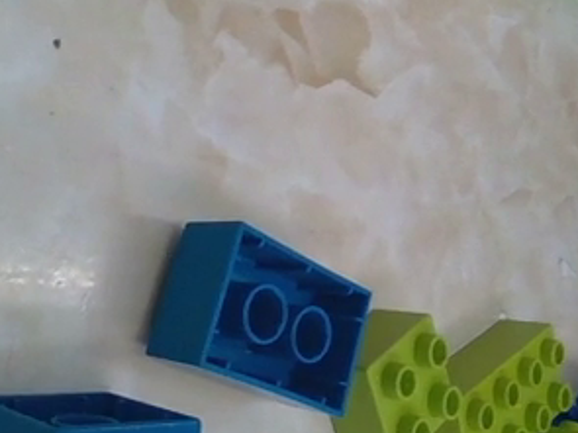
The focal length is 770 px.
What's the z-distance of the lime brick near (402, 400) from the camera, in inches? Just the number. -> 7.8
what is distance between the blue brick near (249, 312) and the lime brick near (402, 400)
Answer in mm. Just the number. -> 54
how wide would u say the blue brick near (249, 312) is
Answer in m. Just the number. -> 0.031
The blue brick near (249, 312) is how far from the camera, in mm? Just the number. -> 174
